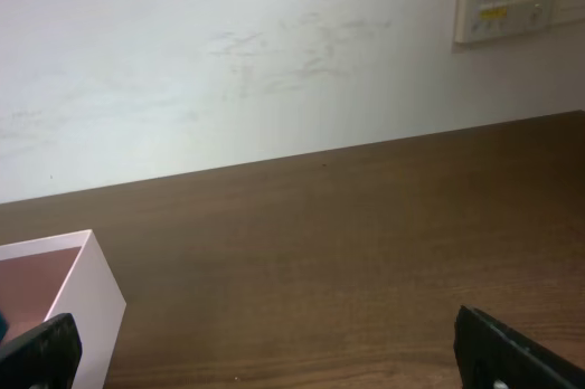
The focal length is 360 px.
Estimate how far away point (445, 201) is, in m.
0.434
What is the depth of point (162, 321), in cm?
33.9
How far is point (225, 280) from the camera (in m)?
0.375
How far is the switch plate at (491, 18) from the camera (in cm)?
54.6
